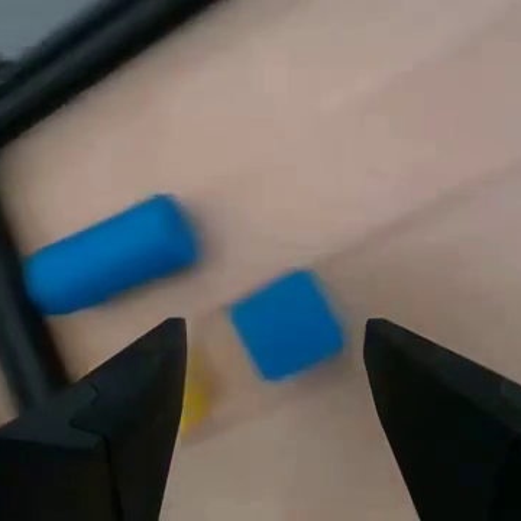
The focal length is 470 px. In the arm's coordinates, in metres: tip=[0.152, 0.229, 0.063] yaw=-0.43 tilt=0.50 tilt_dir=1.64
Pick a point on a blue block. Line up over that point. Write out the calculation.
Blue block: at (290, 330)
Going straight down, the gripper lands at: (296, 336)
Error right in the picture ≈ -0.002 m
Error up in the picture ≈ 0.001 m
Picture right, in the arm's axes = (cos(yaw), sin(yaw)) = (cos(-0.43), sin(-0.43)) = (0.909, -0.417)
Picture up, in the arm's axes = (-sin(yaw), cos(yaw)) = (0.417, 0.909)
Move = error right * picture right + error up * picture up = -0.002 * (0.909, -0.417) + 0.001 * (0.417, 0.909) = (-0.001, 0.002) m
Target = tip + move = (0.152, 0.229) + (-0.001, 0.002) = (0.151, 0.231) m
Distance to move = sqrt((-0.001)^2 + 0.002^2) = 0.002 m
Lined up to begin with (within 0.02 m)? 0.002 < 0.02, so yes
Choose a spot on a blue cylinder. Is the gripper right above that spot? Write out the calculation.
Blue cylinder: at (138, 246)
Going straight down, the gripper lands at: (296, 336)
Error right in the picture ≈ -0.057 m
Error up in the picture ≈ 0.031 m
Picture right, in the arm's axes = (cos(yaw), sin(yaw)) = (cos(-0.43), sin(-0.43)) = (0.909, -0.417)
Picture up, in the arm's axes = (-sin(yaw), cos(yaw)) = (0.417, 0.909)
Move = error right * picture right + error up * picture up = -0.057 * (0.909, -0.417) + 0.031 * (0.417, 0.909) = (-0.039, 0.052) m
Target = tip + move = (0.152, 0.229) + (-0.039, 0.052) = (0.113, 0.281) m
Distance to move = sqrt((-0.039)^2 + 0.052^2) = 0.065 m
Lined up (within 0.02 m)? 0.065 >= 0.02, so no
